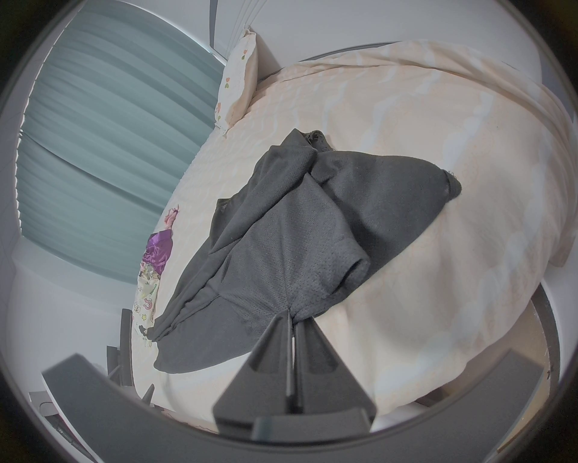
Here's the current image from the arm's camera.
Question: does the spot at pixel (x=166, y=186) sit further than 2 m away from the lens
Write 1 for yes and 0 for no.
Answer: 0

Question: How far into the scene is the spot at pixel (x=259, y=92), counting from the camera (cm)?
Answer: 52.7 cm

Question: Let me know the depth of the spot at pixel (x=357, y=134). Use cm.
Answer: 14.0 cm

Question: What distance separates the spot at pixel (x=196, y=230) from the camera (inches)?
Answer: 13.5 in

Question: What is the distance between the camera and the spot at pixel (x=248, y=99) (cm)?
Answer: 48.8 cm

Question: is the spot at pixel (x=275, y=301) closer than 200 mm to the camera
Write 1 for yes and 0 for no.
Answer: 1

